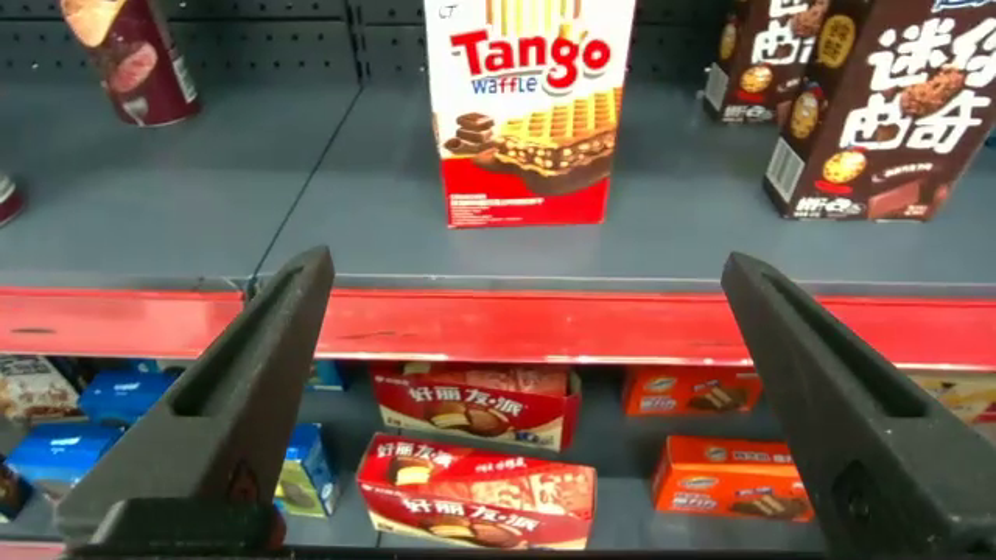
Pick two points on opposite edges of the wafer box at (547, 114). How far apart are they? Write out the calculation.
Real span ≈ 10.9 cm
Opposite edges: (433, 114), (618, 114)
Span in the image = 618 - 433 = 185 px
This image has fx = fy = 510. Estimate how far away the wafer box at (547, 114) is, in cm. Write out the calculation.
Distance from the camera = focal length * real span / span in the image = 510 * 10.9 / 185 = 30.0 cm
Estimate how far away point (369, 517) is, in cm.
60.6
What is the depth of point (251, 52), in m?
0.49
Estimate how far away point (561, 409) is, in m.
0.61
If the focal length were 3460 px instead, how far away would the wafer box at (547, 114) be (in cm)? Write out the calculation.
Distance from the camera = focal length * real span / span in the image = 3460 * 10.9 / 185 = 203.9 cm
